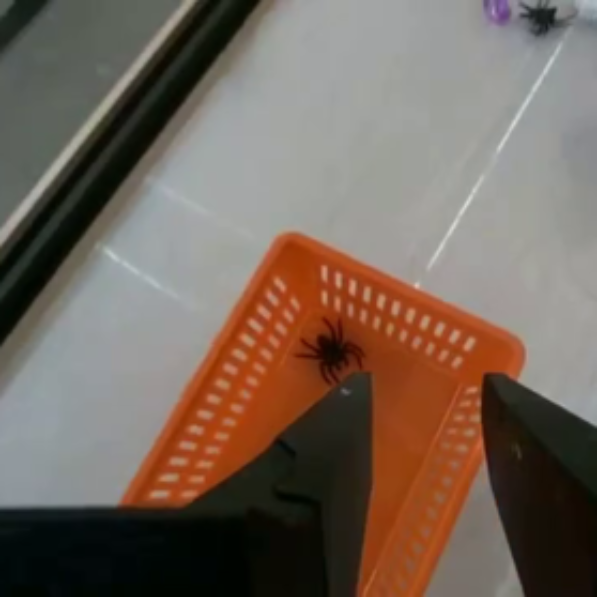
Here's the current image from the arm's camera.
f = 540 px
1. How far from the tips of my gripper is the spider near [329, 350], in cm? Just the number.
15.9
